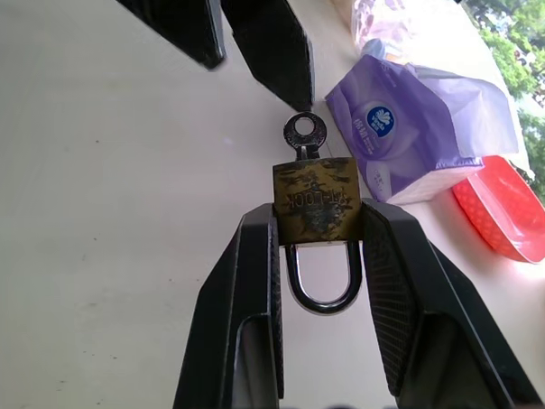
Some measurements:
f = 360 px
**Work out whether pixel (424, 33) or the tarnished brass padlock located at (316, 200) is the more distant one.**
Pixel (424, 33) is farther.

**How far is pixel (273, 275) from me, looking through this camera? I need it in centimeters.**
Close to 6.8cm.

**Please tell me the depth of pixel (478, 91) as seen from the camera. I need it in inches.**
Estimated at 10.4in.

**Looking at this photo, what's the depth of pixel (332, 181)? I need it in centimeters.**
It's about 9.8cm away.

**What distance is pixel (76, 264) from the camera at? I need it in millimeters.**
About 146mm.

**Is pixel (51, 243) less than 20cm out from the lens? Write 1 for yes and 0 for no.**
1

